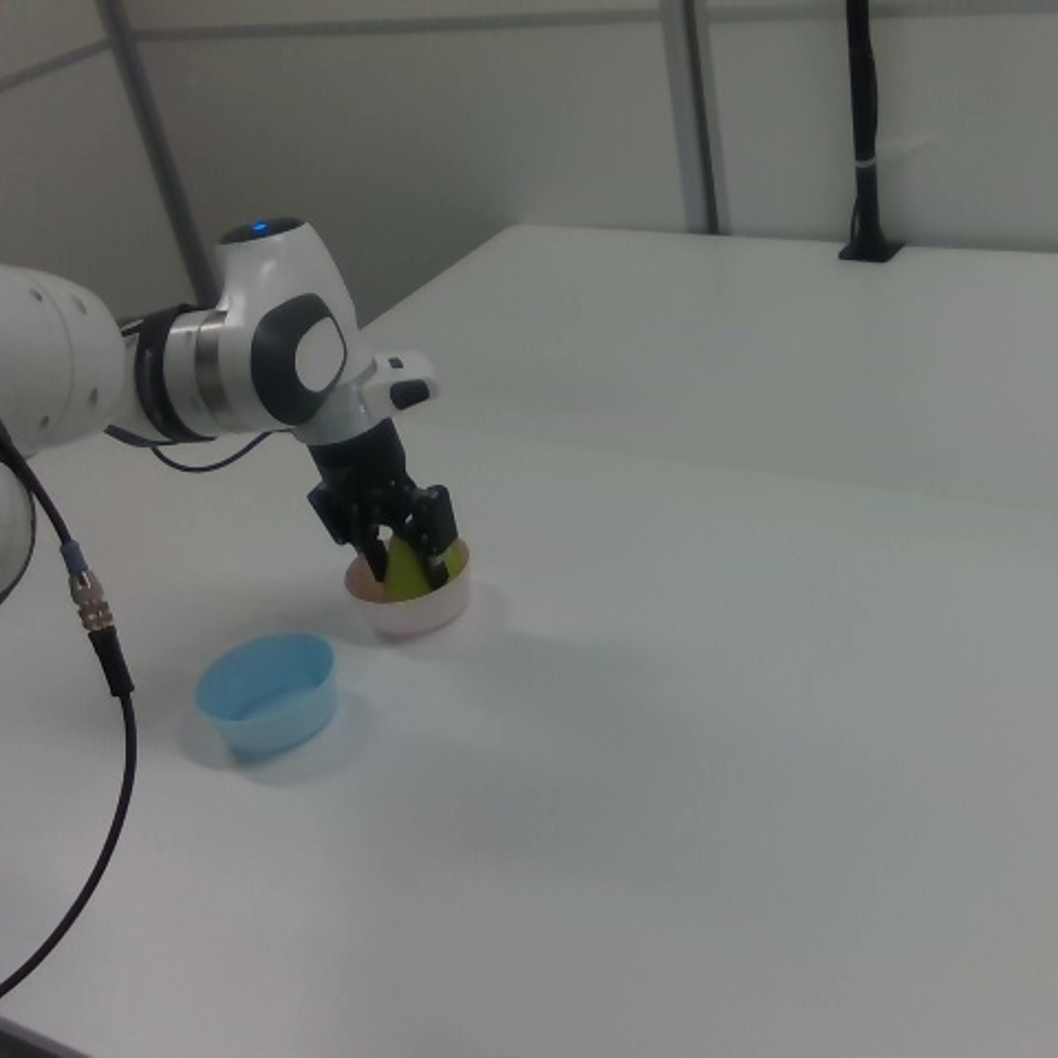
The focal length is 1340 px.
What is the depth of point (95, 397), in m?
0.789
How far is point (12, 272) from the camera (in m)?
0.759
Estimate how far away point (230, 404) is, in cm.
99.2
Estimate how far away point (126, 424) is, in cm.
101.2
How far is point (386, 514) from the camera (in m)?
1.180
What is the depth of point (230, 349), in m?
0.980
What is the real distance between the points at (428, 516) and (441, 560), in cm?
6.7
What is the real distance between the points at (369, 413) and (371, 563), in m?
0.185
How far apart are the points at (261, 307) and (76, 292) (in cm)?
21.5
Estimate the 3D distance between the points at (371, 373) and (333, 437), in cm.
6.2
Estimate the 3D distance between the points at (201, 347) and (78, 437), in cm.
19.9
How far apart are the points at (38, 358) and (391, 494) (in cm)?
45.1
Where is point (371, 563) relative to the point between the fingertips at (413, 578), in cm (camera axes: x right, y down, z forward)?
-3.8, -1.5, -0.6
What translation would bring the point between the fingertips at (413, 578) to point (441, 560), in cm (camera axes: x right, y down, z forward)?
3.2, -1.7, -3.1
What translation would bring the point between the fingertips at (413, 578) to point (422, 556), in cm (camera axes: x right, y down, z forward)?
1.7, -2.2, -4.6
